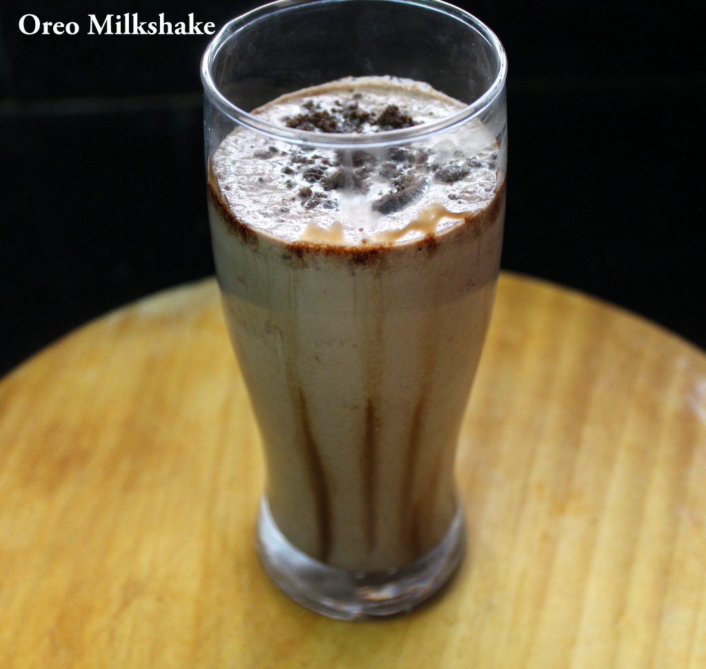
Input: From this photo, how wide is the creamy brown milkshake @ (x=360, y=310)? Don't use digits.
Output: seven centimetres
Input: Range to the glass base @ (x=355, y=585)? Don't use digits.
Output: forty-six centimetres
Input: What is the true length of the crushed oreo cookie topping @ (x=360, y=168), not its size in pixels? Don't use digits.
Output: seven centimetres
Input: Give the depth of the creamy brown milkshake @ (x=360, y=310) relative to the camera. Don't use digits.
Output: thirty-eight centimetres
